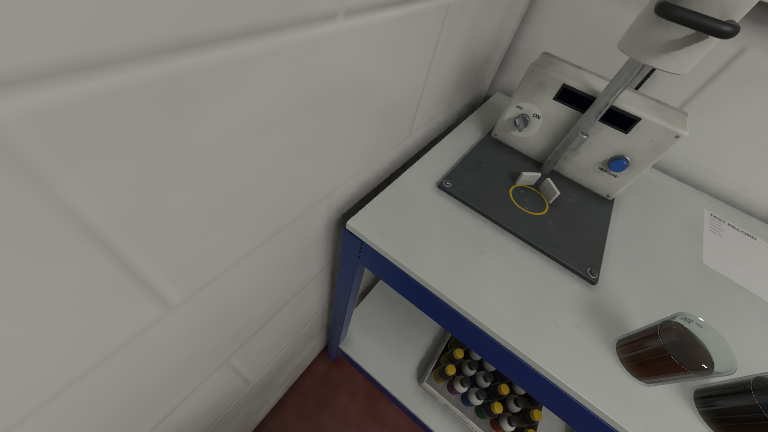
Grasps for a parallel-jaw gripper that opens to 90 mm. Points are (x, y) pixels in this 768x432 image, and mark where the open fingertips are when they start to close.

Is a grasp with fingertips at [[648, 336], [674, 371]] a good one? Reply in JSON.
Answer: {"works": false, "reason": "too_narrow"}

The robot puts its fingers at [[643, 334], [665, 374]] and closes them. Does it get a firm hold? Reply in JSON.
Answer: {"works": false, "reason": "too_narrow"}

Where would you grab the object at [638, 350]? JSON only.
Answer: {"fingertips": [[635, 319], [688, 391]]}

